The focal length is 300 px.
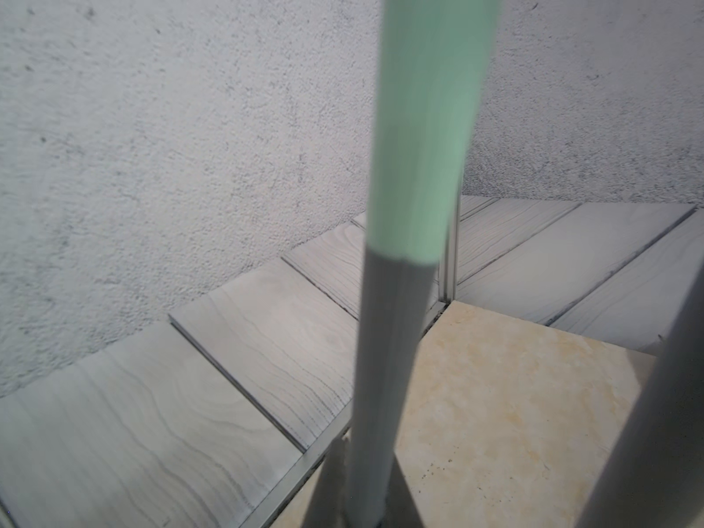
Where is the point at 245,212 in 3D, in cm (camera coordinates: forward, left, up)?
(29.6, 10.6, 4.7)

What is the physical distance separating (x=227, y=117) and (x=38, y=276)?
175 millimetres

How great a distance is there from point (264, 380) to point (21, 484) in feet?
0.59

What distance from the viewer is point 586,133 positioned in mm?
446

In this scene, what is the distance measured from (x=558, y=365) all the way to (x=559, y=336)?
6.8 cm

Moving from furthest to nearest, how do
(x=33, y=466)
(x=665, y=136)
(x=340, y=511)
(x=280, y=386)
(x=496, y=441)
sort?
(x=665, y=136), (x=496, y=441), (x=280, y=386), (x=33, y=466), (x=340, y=511)

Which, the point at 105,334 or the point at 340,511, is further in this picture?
the point at 105,334

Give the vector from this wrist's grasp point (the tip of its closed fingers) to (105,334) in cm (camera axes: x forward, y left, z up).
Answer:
(12.4, 18.3, 0.6)

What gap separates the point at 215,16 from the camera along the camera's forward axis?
0.804 feet

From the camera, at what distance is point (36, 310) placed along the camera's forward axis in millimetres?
187

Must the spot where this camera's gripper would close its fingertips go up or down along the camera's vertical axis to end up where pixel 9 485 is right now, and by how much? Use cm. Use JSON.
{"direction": "down", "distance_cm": 7.1}

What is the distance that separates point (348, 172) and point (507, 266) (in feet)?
1.19

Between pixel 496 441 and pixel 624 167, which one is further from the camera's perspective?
pixel 624 167

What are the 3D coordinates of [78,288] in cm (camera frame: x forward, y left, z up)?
(20.3, 18.8, -1.7)

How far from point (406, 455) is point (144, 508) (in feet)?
0.88

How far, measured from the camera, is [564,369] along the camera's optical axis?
0.44 m

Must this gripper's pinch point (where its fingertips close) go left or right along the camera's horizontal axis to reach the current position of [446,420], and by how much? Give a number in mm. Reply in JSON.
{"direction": "right", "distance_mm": 127}

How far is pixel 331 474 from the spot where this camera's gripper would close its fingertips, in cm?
2.1

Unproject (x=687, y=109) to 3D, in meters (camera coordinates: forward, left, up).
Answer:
(0.379, -0.418, 0.181)

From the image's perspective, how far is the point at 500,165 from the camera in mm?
528

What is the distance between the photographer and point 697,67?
36.4 centimetres

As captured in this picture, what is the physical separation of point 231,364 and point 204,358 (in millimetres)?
28

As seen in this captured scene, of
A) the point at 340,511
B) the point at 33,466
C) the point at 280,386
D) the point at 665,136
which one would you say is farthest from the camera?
the point at 665,136

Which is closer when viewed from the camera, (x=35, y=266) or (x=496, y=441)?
(x=35, y=266)

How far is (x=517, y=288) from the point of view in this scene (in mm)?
564

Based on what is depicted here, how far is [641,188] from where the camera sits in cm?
42.9

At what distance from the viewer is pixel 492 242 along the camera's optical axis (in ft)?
1.87
